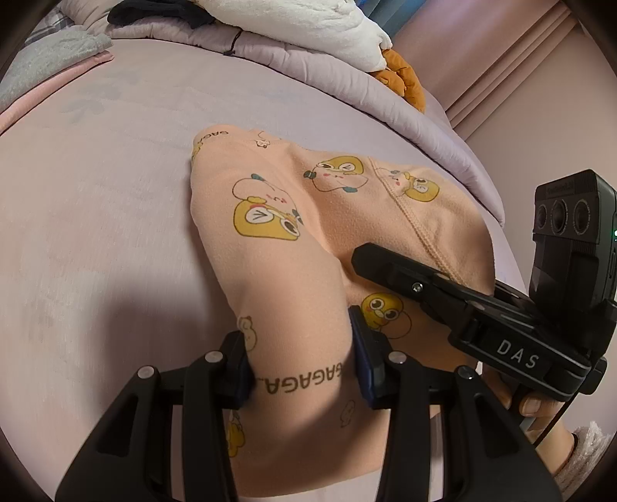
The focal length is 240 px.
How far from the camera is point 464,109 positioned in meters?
1.056

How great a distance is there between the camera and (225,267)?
0.090 m

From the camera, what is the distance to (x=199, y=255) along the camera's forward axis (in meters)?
0.130

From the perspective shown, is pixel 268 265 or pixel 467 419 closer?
pixel 467 419

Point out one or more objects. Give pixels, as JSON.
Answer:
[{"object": "peach printed baby garment", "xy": [309, 232]}]

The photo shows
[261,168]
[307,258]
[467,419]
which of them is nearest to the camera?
[467,419]

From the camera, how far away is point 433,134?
0.448 metres

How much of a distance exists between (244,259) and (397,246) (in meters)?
0.074

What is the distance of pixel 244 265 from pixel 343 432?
3.01 inches

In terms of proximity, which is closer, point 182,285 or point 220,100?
point 182,285

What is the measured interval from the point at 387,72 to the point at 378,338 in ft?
2.173

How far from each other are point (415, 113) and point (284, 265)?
54.4 cm

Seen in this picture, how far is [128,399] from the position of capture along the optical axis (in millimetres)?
47

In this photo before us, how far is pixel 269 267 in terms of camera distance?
3.28 inches

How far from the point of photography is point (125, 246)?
107mm

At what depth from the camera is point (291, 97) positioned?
0.300 meters

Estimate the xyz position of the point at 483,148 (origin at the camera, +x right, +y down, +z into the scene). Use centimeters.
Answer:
(112.8, -65.9, 107.3)

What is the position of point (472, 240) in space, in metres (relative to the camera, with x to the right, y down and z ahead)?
(0.088, -0.006, 0.102)
